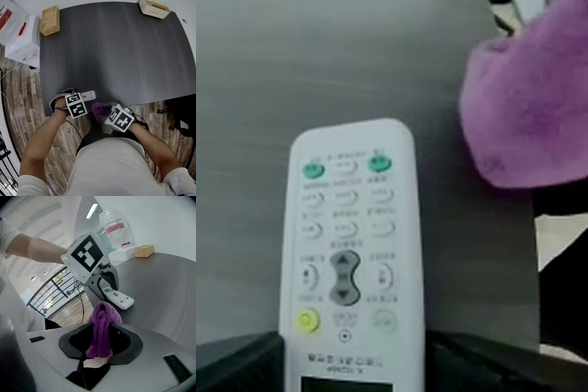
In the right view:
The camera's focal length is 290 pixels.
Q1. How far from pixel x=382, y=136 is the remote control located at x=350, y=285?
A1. 2.2 inches

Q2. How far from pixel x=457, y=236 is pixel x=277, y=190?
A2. 3.2 inches

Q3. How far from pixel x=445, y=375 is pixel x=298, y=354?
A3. 1.8 inches

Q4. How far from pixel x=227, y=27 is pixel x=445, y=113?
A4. 5.5 inches

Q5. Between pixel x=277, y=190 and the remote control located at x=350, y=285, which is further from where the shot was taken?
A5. pixel x=277, y=190

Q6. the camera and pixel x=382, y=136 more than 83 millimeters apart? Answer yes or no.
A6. yes

